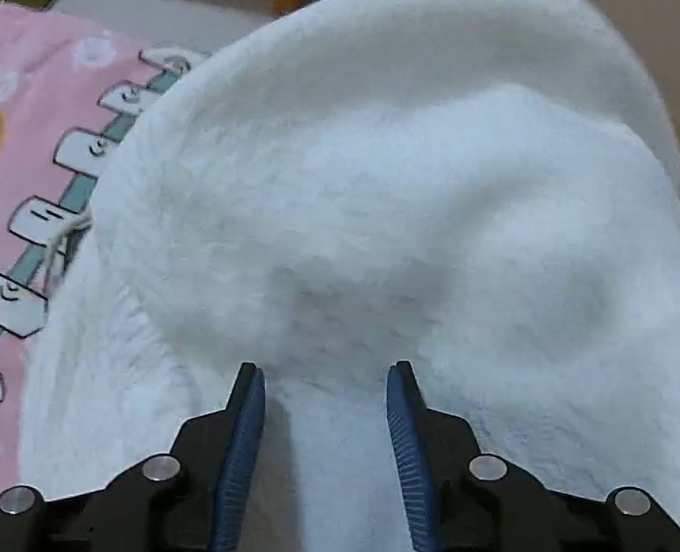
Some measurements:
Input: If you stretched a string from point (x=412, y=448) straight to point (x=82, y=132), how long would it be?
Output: 0.337 metres.
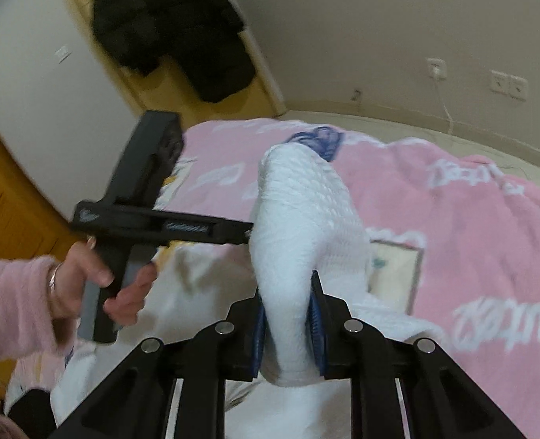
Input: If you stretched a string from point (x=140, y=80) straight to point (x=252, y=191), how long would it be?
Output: 1.285 metres.
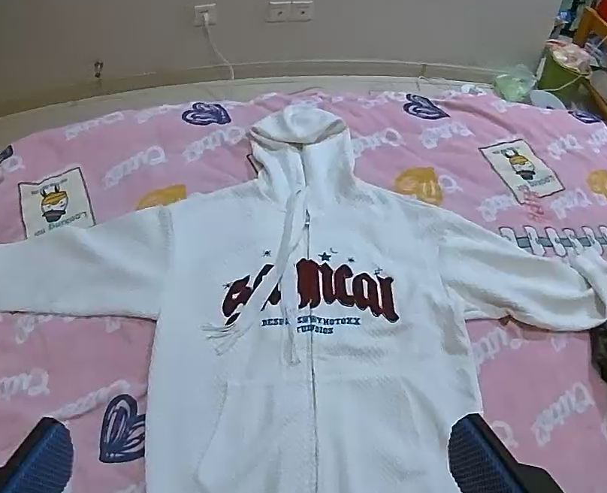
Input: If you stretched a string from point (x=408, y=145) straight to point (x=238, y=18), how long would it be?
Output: 1.056 metres.
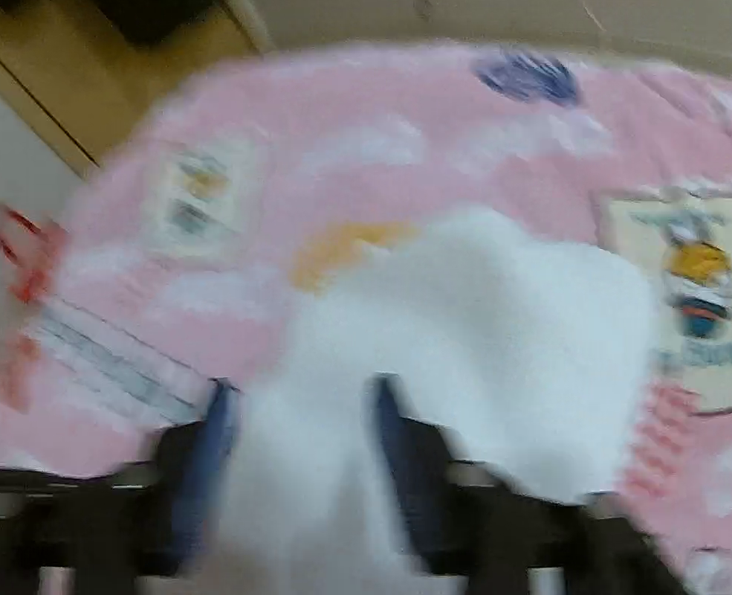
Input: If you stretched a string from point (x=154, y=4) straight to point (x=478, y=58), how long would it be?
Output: 1.069 metres.
